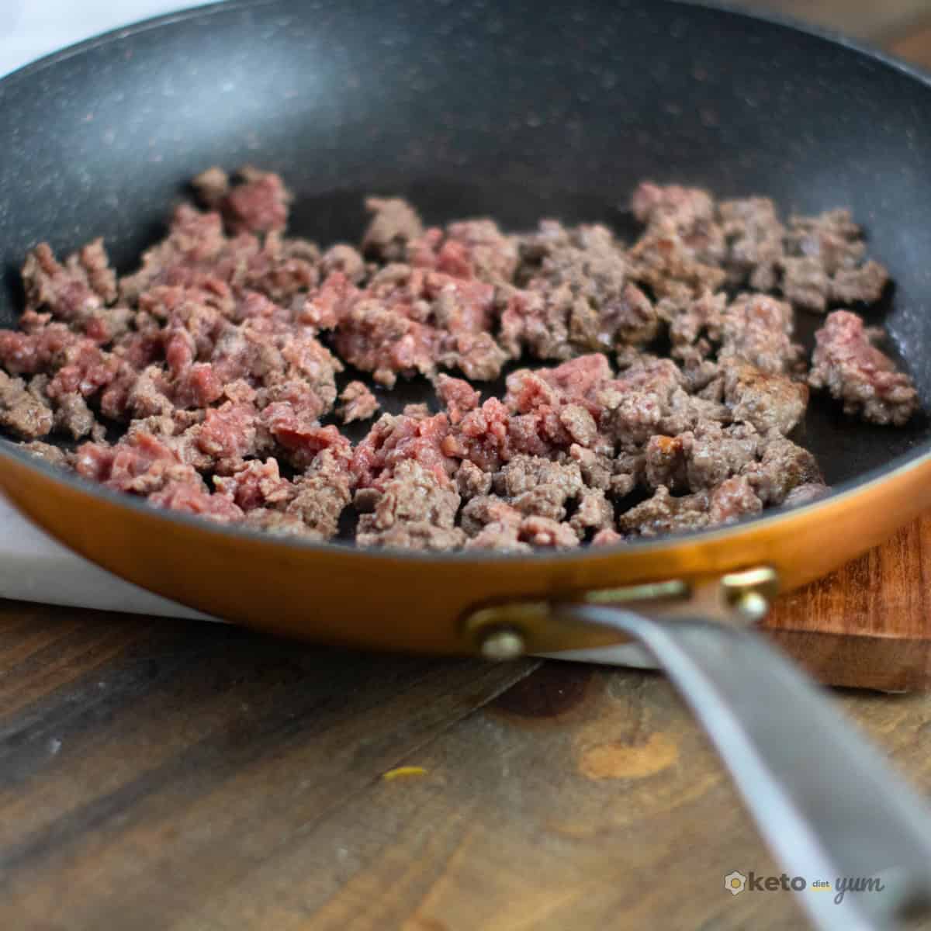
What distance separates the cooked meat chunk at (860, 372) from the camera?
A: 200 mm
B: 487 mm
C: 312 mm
B
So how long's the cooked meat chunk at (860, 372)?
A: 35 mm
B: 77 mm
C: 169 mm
A
